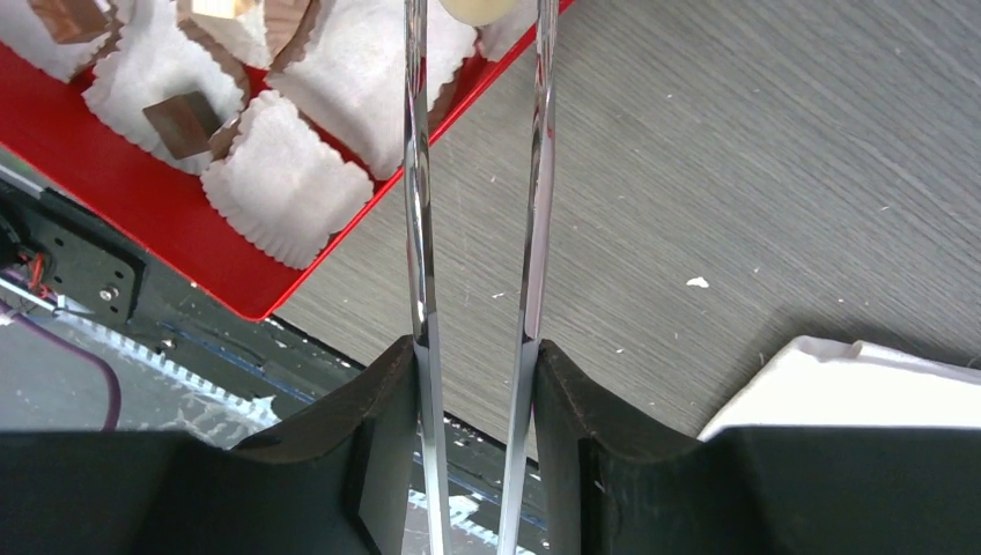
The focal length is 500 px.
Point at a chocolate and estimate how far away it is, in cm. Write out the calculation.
Position in the image: (185, 121)
Endpoints: (162, 138), (211, 107)
Size in pixels = sqrt((211 - 162)^2 + (138 - 107)^2) = 58 px
True size ≈ 2.9 cm
Depth = focal length * true size / size in pixels = 500 * 2.9 / 58 = 25.0 cm
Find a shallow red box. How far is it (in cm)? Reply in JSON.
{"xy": [145, 195], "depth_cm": 24.1}
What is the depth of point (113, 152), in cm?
24.1
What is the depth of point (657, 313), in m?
0.272
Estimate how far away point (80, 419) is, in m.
0.476
